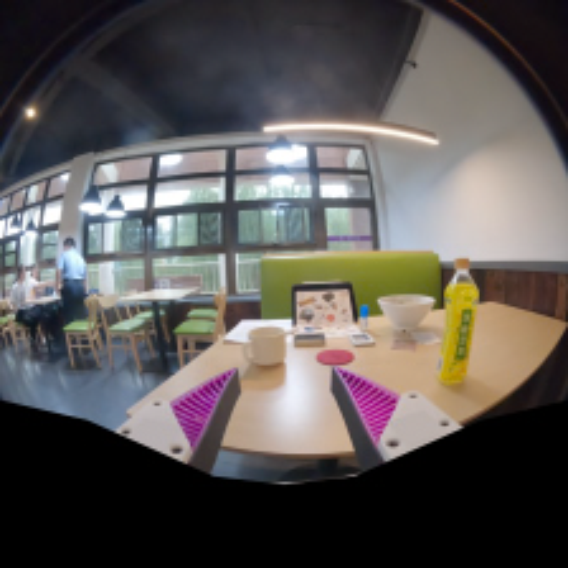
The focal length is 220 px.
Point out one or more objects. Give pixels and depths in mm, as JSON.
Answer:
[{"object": "cup", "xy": [267, 346], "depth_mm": 454}, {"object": "table", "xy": [292, 419], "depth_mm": 267}, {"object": "small red disc", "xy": [335, 356], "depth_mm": 495}, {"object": "bottle", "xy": [460, 330], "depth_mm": 278}, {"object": "bowl", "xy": [406, 313], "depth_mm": 568}, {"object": "booth seat", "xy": [356, 275], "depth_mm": 1444}]

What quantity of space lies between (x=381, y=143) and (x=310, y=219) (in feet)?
5.490

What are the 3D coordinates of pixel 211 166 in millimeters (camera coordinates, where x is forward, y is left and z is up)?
(3086, 1190, 1885)

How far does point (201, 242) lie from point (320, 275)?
2.420m

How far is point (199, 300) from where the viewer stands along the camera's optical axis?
2.960m

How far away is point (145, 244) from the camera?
10.050 ft

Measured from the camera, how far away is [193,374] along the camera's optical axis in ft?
1.349

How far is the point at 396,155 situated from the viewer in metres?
2.198

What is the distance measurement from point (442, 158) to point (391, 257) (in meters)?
1.107

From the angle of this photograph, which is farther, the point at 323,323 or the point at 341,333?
the point at 323,323

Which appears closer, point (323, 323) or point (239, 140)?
point (323, 323)

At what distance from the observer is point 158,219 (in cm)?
311.2

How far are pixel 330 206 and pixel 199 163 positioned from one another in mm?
2269

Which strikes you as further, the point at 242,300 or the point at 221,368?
the point at 242,300

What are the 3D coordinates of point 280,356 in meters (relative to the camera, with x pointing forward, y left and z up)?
(0.466, 0.011, -0.161)

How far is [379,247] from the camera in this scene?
328.5cm

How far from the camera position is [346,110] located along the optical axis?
2.316 meters

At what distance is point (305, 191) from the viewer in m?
3.245
